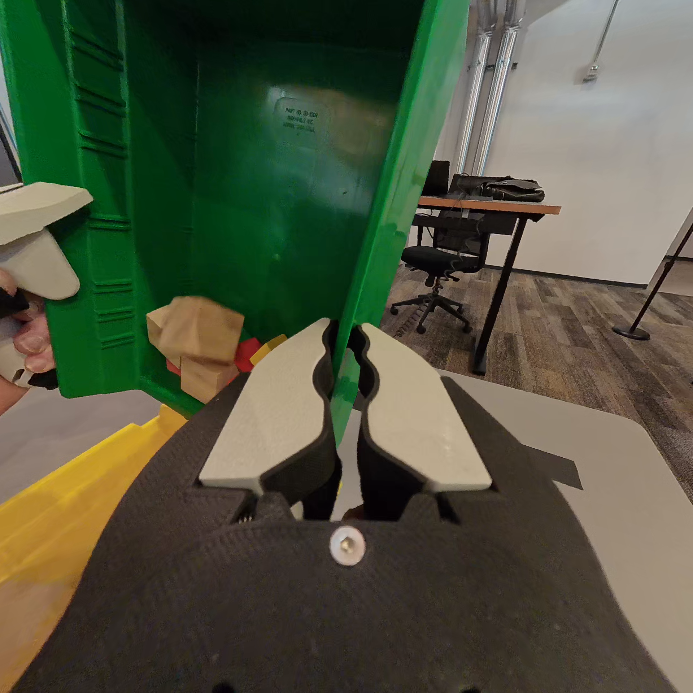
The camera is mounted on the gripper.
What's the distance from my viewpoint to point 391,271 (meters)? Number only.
0.154

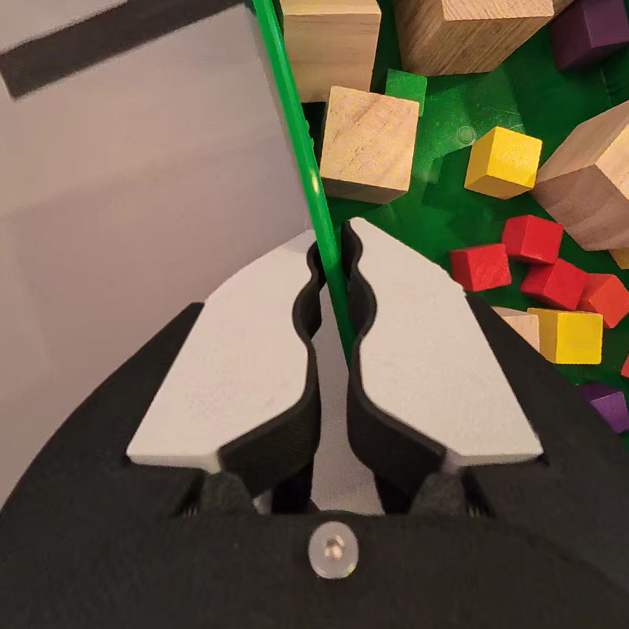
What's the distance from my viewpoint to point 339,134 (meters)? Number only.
0.162

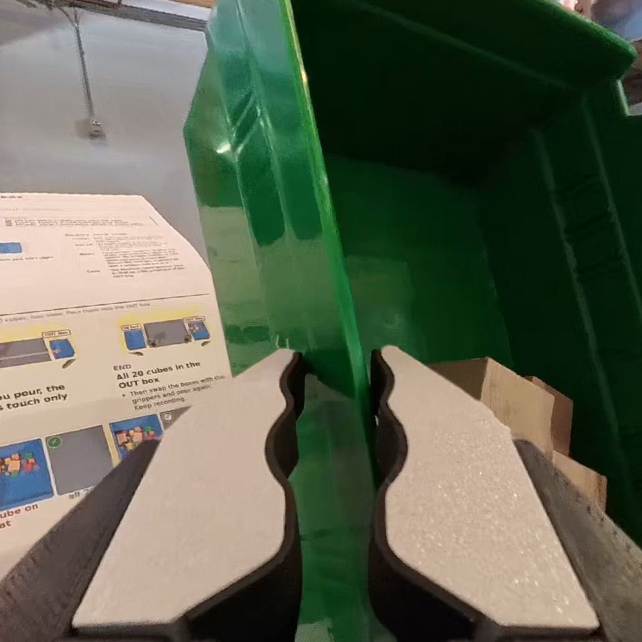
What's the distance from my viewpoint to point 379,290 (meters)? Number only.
0.248

